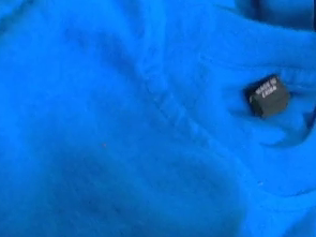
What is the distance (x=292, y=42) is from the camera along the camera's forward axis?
15.0 centimetres

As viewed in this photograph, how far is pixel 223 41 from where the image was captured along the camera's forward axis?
0.14 meters

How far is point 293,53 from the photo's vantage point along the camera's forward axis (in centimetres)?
15.3

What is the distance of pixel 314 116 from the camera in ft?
0.57
